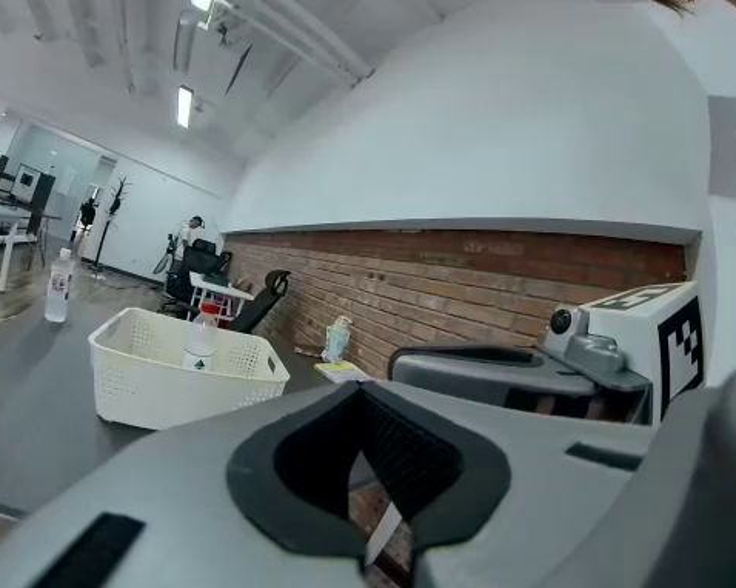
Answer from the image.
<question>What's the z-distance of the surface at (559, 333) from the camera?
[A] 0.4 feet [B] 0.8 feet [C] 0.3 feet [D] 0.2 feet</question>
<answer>[A] 0.4 feet</answer>
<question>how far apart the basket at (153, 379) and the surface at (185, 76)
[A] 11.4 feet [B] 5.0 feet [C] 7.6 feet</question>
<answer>[A] 11.4 feet</answer>
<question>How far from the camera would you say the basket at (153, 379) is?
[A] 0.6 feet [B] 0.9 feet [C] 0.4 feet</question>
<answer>[B] 0.9 feet</answer>
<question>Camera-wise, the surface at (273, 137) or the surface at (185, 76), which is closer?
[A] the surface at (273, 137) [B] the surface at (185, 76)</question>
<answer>[B] the surface at (185, 76)</answer>
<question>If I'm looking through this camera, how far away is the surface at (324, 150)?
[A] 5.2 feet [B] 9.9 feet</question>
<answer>[A] 5.2 feet</answer>
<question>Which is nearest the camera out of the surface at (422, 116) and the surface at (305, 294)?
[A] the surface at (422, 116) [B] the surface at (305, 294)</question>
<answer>[A] the surface at (422, 116)</answer>
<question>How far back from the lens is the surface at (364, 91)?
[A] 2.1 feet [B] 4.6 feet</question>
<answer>[B] 4.6 feet</answer>
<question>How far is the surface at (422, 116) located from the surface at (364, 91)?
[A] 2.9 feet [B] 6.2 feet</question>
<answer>[A] 2.9 feet</answer>
